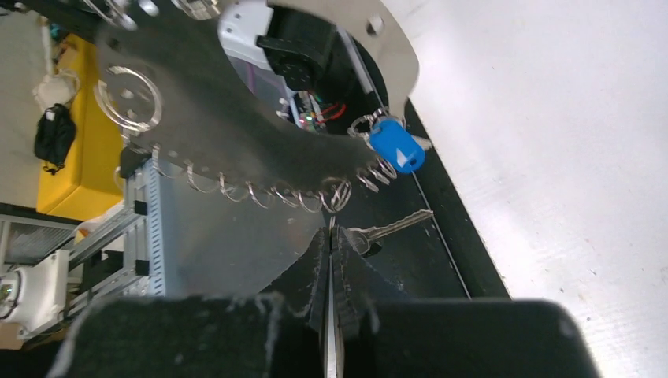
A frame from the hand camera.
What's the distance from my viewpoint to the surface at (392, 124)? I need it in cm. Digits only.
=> 21.5
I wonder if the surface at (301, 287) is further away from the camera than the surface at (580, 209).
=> nope
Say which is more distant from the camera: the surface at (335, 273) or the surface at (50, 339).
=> surface at (50, 339)
